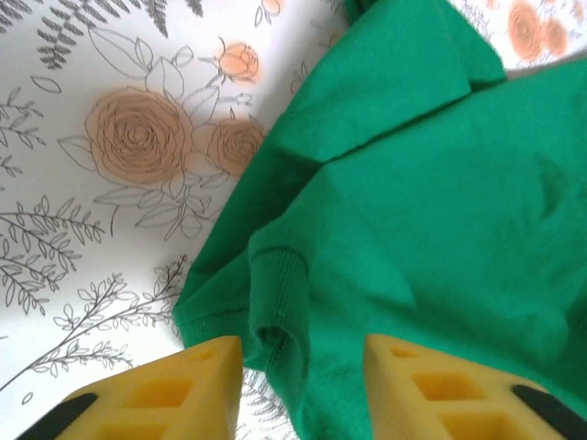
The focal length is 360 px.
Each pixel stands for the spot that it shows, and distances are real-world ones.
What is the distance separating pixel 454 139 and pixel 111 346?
7.94 inches

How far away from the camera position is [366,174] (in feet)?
0.581

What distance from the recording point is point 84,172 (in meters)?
0.135

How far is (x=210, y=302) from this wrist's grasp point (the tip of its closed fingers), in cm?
5.4

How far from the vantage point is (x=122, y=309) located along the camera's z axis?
13.9 cm

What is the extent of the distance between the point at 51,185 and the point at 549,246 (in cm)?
29.6

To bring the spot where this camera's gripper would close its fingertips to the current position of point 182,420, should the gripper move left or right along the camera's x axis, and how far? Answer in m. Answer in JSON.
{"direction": "left", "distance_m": 0.020}

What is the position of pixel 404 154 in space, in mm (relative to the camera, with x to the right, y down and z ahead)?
(57, -35, 188)

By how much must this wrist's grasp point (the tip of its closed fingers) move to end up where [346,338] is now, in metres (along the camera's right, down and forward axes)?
(0.020, 0.019, 0.066)

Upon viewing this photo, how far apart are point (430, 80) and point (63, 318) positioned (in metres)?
0.202

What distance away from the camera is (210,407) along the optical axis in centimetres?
6.5

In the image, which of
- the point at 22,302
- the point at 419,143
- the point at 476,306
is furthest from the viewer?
the point at 476,306

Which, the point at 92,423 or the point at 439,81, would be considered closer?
the point at 92,423

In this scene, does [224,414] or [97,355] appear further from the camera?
[97,355]

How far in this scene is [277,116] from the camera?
0.172m

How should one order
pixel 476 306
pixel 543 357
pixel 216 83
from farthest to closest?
pixel 543 357, pixel 476 306, pixel 216 83

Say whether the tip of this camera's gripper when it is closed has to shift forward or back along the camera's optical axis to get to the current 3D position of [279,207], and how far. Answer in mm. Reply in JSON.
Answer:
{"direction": "forward", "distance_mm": 65}

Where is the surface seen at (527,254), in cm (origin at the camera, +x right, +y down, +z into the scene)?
(15.7, 2.3, 24.0)

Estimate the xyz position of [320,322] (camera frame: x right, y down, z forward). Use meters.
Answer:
(0.010, 0.044, 0.153)

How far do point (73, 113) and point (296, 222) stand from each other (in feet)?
0.309

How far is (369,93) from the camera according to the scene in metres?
0.172

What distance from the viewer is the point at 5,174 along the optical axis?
0.124 meters

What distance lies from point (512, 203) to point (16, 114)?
0.876 feet

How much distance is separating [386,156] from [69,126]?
140 millimetres

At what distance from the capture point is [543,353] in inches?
9.32

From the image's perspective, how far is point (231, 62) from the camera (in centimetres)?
16.2

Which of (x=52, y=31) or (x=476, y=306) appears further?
(x=476, y=306)
